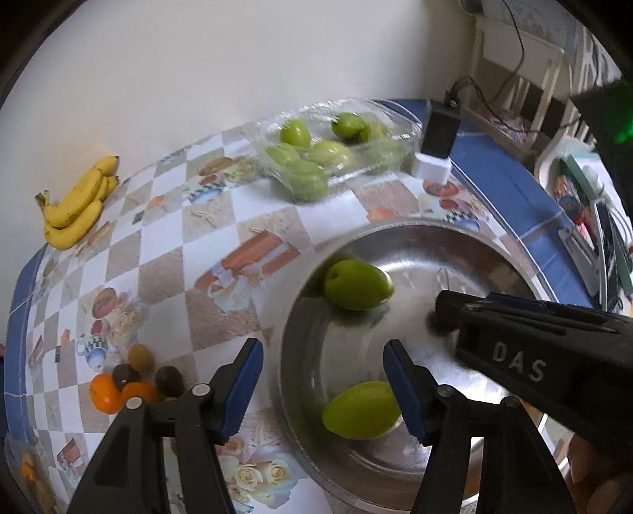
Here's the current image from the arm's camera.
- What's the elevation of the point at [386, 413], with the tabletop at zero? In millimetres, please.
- It's 34 millimeters up.
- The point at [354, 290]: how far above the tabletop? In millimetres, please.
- It's 32 millimeters up.
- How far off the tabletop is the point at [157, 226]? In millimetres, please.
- It's 0 millimeters up.
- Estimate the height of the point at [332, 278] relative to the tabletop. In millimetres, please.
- It's 34 millimeters up.
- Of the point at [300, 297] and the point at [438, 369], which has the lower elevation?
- It's the point at [438, 369].
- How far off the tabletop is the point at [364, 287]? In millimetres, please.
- Its height is 33 millimeters.
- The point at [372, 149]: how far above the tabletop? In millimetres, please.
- It's 42 millimeters up.
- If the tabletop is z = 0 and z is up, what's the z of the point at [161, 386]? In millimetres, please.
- It's 19 millimeters up.
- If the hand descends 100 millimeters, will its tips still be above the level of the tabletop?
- No
